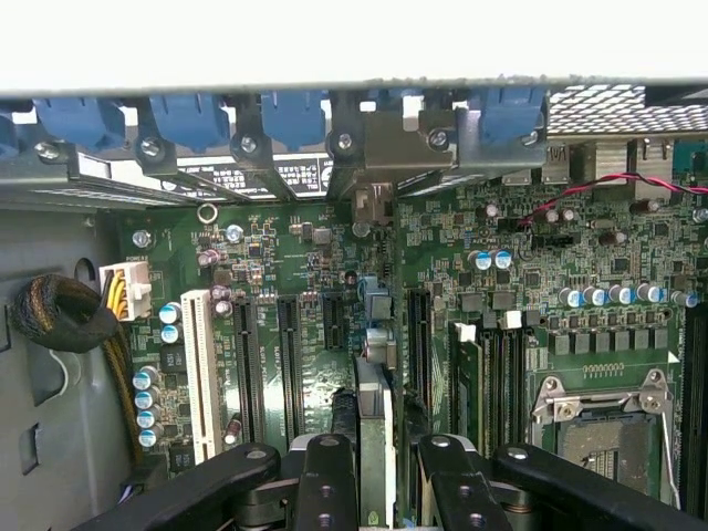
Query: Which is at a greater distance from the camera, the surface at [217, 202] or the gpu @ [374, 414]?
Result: The surface at [217, 202], by depth.
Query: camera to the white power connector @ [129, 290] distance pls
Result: It's roughly 17.6 centimetres from the lens.
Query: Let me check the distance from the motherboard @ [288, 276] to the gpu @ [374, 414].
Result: My estimate is 8.5 centimetres.
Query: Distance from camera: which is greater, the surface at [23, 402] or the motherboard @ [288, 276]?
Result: That would be the motherboard @ [288, 276].
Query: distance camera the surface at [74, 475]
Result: I'd say 16.6 centimetres.
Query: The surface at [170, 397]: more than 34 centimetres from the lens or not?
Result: no
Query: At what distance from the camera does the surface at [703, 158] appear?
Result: 21.0 centimetres, roughly.
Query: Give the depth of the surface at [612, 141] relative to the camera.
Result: Looks like 17.7 centimetres.
